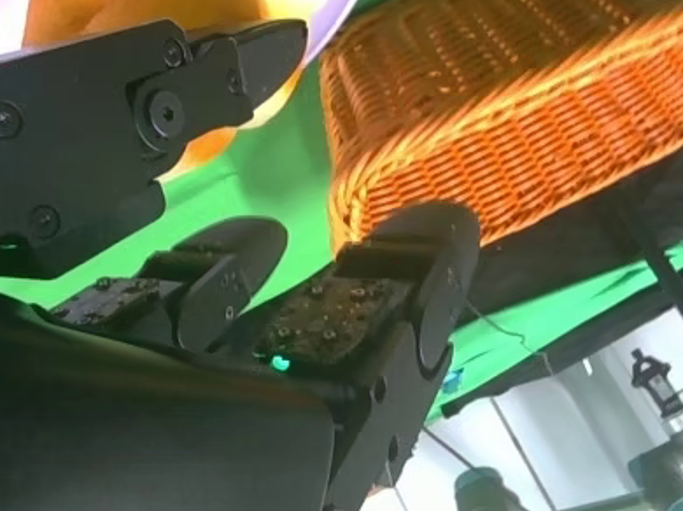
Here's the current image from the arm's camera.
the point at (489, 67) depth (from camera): 26.6 cm
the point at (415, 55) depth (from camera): 28.1 cm
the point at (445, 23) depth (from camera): 28.8 cm
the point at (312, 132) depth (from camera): 37.3 cm
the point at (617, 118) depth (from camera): 42.8 cm
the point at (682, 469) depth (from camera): 137.4 cm
